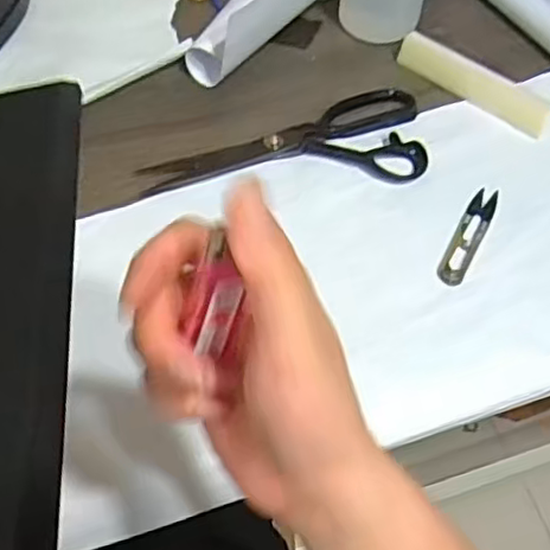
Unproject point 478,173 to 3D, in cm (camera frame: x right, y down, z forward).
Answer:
(16.8, -8.4, 62.0)

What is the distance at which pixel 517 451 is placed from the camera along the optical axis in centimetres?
125.7

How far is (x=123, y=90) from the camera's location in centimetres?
64.7

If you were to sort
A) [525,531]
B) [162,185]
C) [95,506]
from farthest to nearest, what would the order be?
1. [525,531]
2. [162,185]
3. [95,506]

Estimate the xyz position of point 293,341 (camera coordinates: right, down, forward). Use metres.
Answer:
(0.006, 0.022, 0.242)

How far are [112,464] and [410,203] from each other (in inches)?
12.67

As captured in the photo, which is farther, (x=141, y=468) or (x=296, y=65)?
(x=296, y=65)

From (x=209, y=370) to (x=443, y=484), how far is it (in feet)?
3.367

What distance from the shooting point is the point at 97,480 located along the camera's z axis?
1.511ft

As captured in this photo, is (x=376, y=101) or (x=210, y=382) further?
(x=376, y=101)

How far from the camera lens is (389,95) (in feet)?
2.116

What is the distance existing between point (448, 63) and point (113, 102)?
301mm

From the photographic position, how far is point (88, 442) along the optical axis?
0.463 m

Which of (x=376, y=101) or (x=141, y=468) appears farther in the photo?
(x=376, y=101)

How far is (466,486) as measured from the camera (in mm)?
1214

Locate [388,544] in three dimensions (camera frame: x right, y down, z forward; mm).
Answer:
(44, 104, 282)

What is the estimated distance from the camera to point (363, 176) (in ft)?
2.009

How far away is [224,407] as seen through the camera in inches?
11.31

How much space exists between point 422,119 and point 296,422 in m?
0.448

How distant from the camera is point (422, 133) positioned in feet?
2.070

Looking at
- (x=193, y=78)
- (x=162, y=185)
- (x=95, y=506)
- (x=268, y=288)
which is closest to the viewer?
(x=268, y=288)

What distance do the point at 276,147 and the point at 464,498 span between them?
2.660 feet

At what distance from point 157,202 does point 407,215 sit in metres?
0.208
